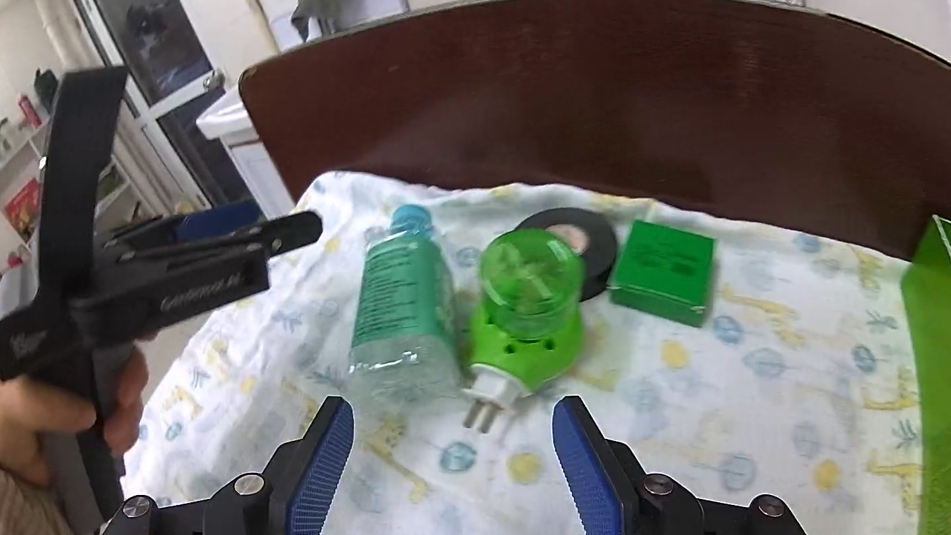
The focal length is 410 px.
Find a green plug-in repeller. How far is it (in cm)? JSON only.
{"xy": [524, 321], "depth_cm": 17.2}
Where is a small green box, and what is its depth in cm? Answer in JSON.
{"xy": [662, 276], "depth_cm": 21.7}
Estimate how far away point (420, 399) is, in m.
0.218
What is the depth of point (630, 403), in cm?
19.5
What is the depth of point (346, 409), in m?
0.111
